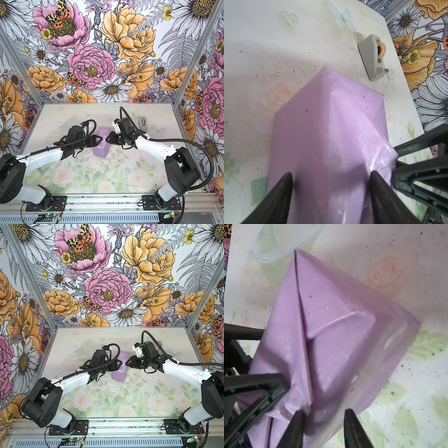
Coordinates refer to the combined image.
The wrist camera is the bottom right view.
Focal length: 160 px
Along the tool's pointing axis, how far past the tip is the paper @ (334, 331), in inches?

0.3 inches

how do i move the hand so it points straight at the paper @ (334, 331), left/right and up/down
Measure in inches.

0.2 inches right, 2.0 inches up

